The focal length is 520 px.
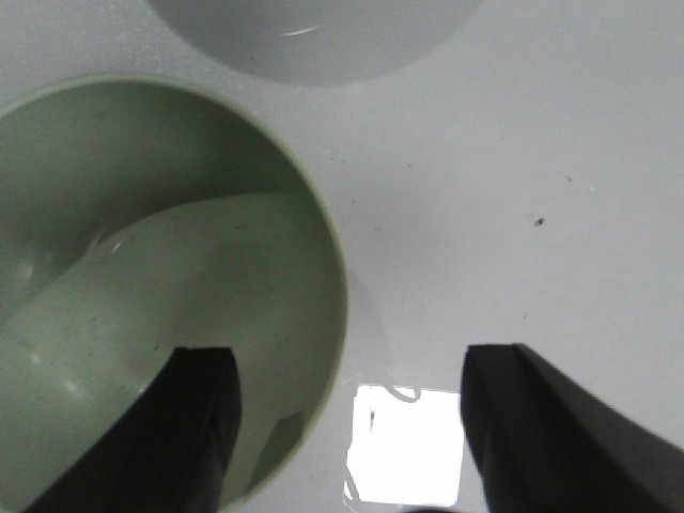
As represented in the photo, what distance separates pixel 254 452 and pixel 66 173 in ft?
0.387

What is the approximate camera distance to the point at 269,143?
6.36 inches

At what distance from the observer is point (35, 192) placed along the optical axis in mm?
191

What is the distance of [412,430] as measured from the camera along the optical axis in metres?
0.213

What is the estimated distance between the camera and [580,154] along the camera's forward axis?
21.8 cm

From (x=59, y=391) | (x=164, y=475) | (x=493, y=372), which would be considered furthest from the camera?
(x=59, y=391)

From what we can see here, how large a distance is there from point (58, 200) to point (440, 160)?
14.8 cm

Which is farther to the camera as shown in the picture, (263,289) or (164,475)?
(263,289)

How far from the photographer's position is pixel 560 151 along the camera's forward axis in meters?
0.218

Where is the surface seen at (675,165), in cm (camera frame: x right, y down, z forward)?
(14.0, -3.3, 22.0)

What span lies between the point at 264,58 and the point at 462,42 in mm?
81

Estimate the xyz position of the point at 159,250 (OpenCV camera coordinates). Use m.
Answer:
(-0.071, 0.003, 0.210)

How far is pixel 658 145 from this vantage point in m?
0.220

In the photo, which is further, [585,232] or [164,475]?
[585,232]

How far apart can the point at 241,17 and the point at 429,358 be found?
15.7 centimetres

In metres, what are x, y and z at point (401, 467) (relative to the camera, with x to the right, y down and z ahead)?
(0.025, 0.090, 0.213)

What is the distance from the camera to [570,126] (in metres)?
0.218

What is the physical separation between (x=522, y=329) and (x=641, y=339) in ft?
0.163

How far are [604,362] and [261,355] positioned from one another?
139 mm

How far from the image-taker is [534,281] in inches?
8.52

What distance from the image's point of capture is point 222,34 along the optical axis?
0.697 ft

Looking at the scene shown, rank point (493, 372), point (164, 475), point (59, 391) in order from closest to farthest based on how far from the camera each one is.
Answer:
1. point (164, 475)
2. point (493, 372)
3. point (59, 391)

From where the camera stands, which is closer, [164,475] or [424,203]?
[164,475]
